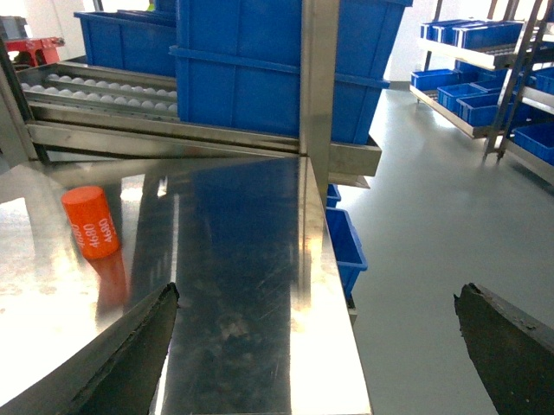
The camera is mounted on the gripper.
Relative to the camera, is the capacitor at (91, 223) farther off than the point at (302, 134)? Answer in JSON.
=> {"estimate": false}
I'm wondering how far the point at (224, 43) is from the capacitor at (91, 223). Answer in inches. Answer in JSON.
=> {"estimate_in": 19.7}
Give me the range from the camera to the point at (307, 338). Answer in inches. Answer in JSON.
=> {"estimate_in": 13.3}
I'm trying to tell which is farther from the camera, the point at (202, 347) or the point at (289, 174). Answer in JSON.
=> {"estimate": "point at (289, 174)"}
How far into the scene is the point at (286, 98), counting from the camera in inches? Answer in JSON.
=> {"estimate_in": 30.9}
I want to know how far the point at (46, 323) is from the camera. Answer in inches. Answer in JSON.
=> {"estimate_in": 13.8}
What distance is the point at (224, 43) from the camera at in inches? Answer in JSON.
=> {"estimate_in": 28.8}
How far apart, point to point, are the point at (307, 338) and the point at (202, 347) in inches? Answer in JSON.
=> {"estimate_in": 3.9}
